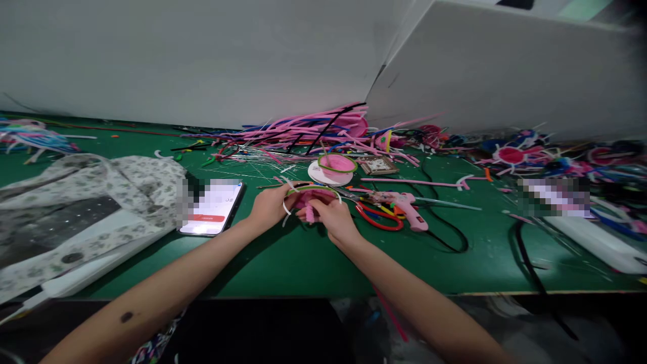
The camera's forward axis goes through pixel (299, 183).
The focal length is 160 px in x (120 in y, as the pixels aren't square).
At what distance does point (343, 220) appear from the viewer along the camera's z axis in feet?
0.806

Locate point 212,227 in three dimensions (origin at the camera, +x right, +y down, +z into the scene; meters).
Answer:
(-0.155, 0.104, 0.280)

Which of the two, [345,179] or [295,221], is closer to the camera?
[295,221]

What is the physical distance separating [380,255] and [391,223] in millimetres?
140

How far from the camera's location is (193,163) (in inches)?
16.22

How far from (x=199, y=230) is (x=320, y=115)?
0.515 m

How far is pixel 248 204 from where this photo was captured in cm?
33.5

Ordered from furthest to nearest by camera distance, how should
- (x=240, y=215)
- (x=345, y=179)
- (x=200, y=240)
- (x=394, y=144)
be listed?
(x=394, y=144)
(x=345, y=179)
(x=240, y=215)
(x=200, y=240)

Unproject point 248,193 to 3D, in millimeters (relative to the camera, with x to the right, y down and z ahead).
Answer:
(-115, 32, 358)

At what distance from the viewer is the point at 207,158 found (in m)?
0.431

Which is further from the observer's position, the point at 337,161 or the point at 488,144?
the point at 488,144

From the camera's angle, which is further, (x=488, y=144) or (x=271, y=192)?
(x=488, y=144)

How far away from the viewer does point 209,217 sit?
29.3 cm

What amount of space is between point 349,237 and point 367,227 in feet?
0.374

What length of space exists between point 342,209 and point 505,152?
29.77 inches

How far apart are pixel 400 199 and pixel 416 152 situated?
38.1 cm

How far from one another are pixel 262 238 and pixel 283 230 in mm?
41

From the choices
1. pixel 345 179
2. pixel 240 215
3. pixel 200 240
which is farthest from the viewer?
pixel 345 179

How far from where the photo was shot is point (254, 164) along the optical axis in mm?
434

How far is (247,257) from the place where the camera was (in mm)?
253

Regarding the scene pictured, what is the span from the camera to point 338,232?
0.234 m

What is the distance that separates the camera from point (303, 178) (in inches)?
16.14

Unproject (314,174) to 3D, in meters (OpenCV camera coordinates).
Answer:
(0.042, -0.031, 0.412)
